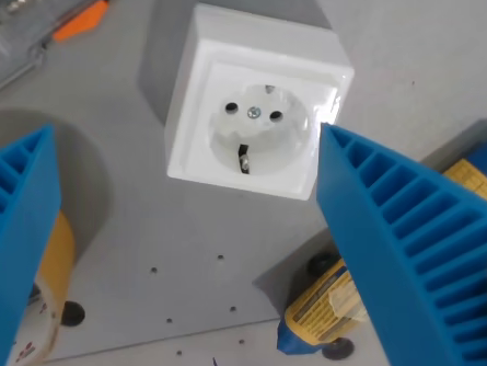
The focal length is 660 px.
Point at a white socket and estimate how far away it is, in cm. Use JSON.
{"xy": [261, 80], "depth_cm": 25.1}
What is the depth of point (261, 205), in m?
0.334
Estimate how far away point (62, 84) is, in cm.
30.1
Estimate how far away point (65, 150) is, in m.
0.316
